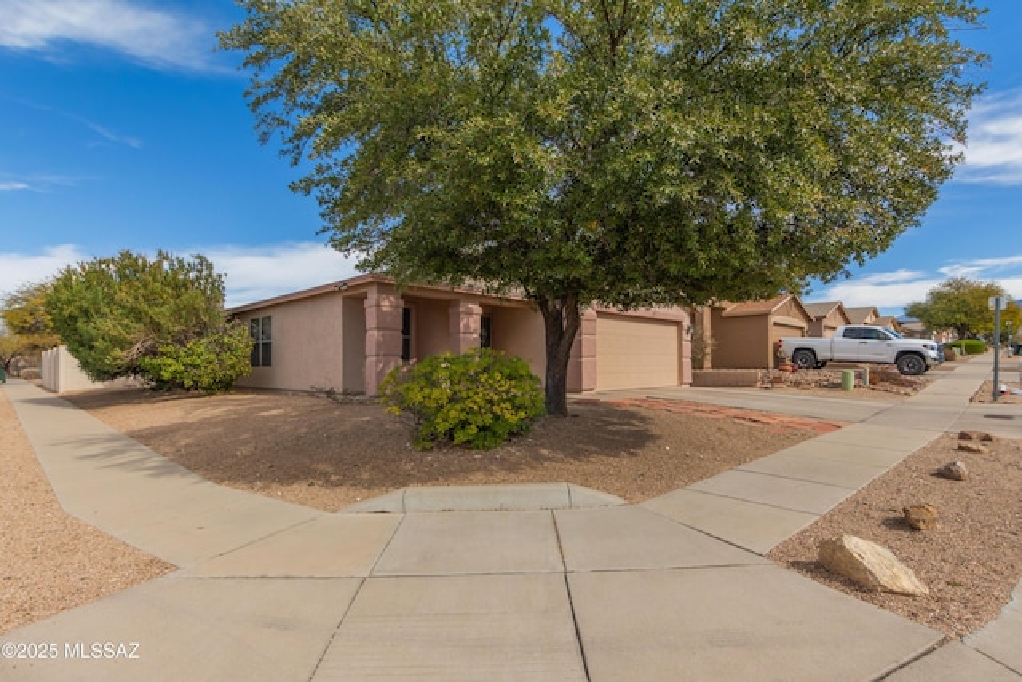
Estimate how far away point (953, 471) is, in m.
6.160
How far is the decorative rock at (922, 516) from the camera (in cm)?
457.8
